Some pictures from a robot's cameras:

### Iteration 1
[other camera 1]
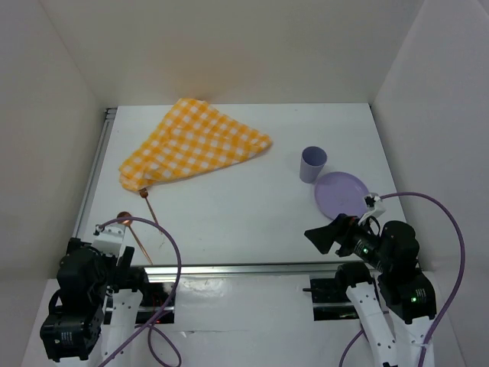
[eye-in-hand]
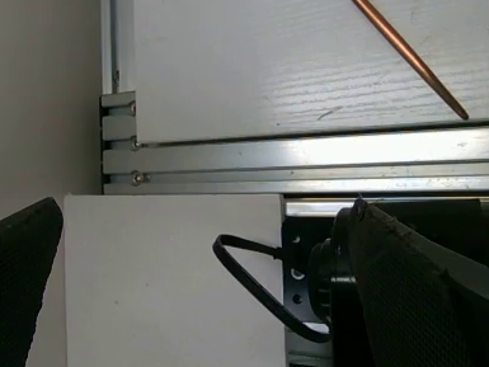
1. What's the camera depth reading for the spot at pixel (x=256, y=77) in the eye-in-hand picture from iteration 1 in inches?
13.9 inches

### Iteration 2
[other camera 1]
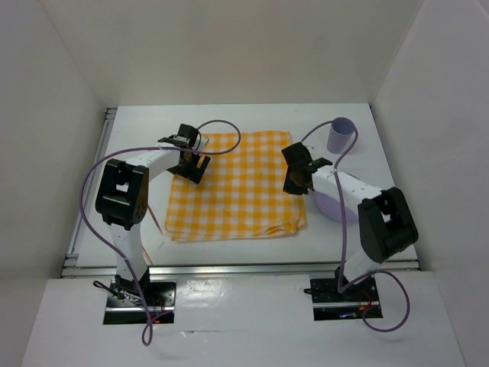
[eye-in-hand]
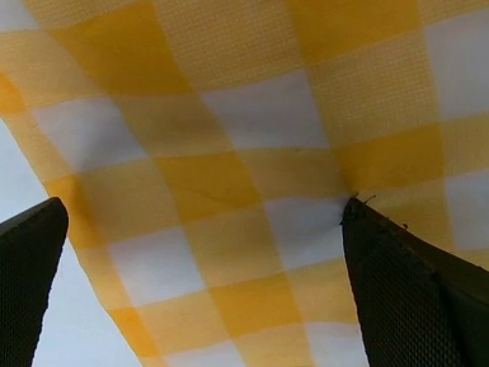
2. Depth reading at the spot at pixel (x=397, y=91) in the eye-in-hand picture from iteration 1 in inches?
12.5 inches
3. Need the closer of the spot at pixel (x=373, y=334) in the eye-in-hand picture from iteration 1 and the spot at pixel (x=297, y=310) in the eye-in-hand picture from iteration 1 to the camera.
The spot at pixel (x=373, y=334) in the eye-in-hand picture from iteration 1
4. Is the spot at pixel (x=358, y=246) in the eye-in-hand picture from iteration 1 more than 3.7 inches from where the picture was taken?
Yes
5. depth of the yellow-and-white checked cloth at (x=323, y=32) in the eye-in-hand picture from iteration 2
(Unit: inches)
4.6 inches
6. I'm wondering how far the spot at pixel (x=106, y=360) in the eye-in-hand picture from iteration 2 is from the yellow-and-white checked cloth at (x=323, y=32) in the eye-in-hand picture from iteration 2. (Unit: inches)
6.4 inches
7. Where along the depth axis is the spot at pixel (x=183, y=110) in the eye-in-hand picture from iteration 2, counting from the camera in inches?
5.2 inches
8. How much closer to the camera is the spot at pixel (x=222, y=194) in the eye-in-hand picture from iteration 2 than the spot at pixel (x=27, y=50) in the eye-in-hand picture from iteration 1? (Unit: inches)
9.1 inches
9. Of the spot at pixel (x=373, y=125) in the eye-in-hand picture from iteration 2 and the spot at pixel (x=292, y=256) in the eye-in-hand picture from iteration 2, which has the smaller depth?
The spot at pixel (x=373, y=125) in the eye-in-hand picture from iteration 2
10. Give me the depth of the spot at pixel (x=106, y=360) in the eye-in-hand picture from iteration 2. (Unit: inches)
8.3 inches
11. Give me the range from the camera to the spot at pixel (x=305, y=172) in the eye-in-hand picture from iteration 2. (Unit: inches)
5.5 inches
